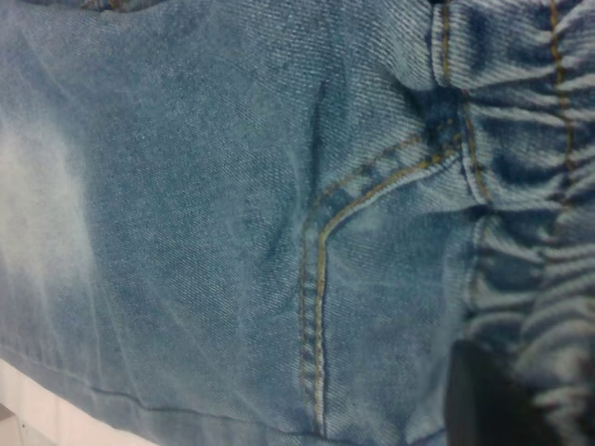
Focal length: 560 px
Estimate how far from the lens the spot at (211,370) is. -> 23.0 cm
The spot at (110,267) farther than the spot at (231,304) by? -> 5.7 cm
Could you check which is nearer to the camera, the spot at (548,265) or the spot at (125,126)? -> The spot at (548,265)
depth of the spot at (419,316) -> 15.4 cm
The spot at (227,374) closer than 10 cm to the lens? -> No
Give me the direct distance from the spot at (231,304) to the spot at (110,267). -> 8.6 cm
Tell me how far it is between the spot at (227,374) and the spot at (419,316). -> 9.8 cm
